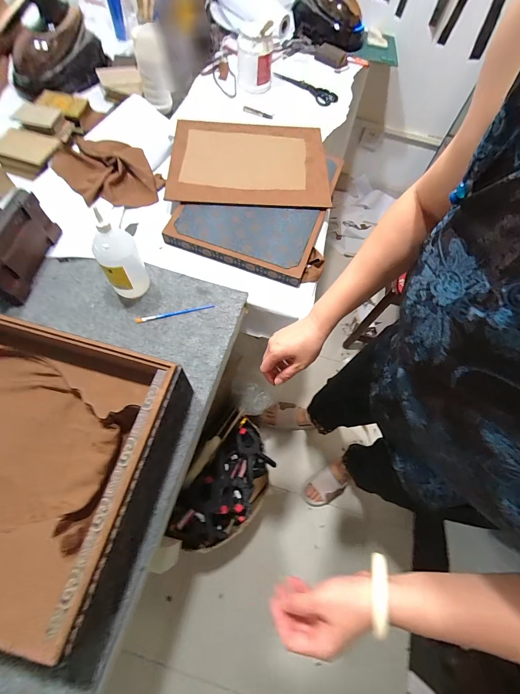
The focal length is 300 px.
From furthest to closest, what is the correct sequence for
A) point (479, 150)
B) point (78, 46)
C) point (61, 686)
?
point (78, 46), point (61, 686), point (479, 150)

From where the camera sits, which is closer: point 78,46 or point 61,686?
point 61,686

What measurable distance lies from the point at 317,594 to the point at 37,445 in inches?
17.82

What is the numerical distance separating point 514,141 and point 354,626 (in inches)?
17.44

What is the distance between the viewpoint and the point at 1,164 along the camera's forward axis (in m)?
0.793

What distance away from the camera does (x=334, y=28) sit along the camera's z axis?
4.314 ft

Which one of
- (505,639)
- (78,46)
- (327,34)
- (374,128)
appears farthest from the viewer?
(374,128)

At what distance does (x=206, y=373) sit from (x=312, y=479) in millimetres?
845

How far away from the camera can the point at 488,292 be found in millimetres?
186

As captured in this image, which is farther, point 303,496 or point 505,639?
point 303,496

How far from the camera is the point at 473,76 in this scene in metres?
1.669

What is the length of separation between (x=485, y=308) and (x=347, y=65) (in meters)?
1.528

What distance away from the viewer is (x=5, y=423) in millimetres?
470

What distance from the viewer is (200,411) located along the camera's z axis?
55.6 centimetres

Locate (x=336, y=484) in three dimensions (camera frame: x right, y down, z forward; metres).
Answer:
(0.302, 0.540, 1.173)

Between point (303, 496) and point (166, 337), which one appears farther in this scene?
point (303, 496)

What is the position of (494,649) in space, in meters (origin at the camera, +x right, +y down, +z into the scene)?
(0.220, 0.284, 0.280)

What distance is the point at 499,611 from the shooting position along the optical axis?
283mm

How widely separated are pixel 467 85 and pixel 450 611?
245.2cm

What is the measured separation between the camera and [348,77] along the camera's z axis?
1.239 m

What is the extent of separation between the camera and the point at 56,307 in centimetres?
63.6

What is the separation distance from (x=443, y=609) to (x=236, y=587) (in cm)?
101.5

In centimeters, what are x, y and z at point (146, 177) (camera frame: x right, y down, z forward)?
(-30.9, -46.4, 81.5)
